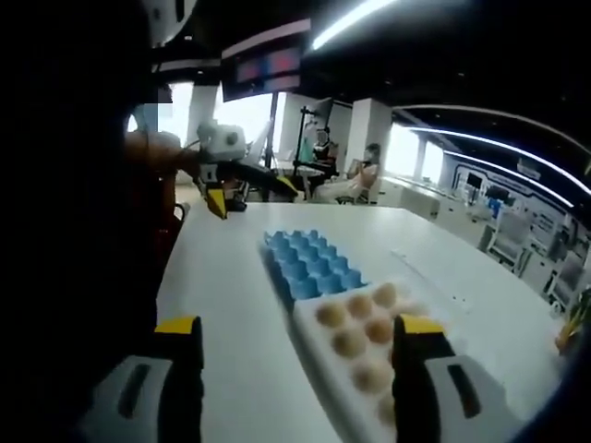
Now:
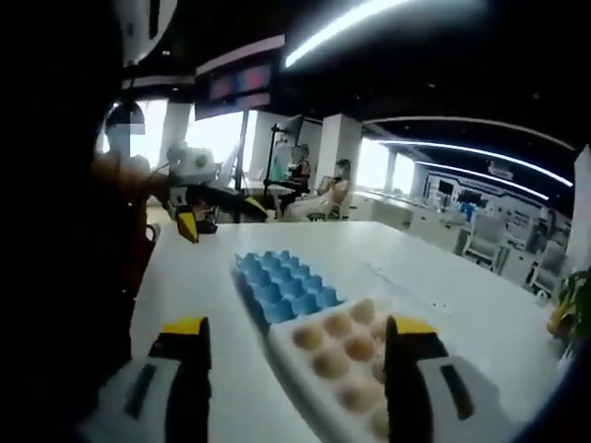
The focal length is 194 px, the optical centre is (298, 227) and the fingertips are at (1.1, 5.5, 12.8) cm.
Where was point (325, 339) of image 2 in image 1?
[347, 318]
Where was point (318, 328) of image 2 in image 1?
[341, 308]
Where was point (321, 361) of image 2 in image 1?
[341, 339]
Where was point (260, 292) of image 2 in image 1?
[288, 268]
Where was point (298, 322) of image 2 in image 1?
[322, 300]
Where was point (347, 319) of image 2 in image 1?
[369, 302]
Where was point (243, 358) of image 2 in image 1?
[265, 332]
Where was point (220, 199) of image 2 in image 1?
[251, 176]
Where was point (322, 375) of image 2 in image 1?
[341, 353]
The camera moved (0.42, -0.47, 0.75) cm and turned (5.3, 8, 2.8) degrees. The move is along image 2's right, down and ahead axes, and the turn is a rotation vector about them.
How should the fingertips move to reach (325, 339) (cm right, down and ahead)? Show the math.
Same point in image 1: (347, 318)
Lens distortion: too large to triangulate
Depth by eye ~ 22.5 cm
Right of the camera ~ 3.6 cm
Down from the camera ~ 14.8 cm
From the fingertips = (right, down, depth) - fingertips = (3.6, 14.8, 22.5) - (1.1, 5.5, 12.8) = (2.5, 9.3, 9.7) cm
Would the fingertips close on that exact spot? no
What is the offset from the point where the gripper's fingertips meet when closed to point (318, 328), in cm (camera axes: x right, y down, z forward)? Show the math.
Same point in image 1: (341, 308)
Lens distortion: small
Corrected for the turn = (341, 308) rotated by (-5.3, -8, -2.8) degrees = (319, 326)
Shift in y = 326 - 328 = -2 px, too small to triangulate
Depth by eye ~ 24.2 cm
Right of the camera ~ 2.7 cm
Down from the camera ~ 14.0 cm
From the fingertips = (right, down, depth) - fingertips = (2.7, 14.0, 24.2) - (1.1, 5.5, 12.8) = (1.6, 8.5, 11.4) cm
Would the fingertips close on that exact spot? no
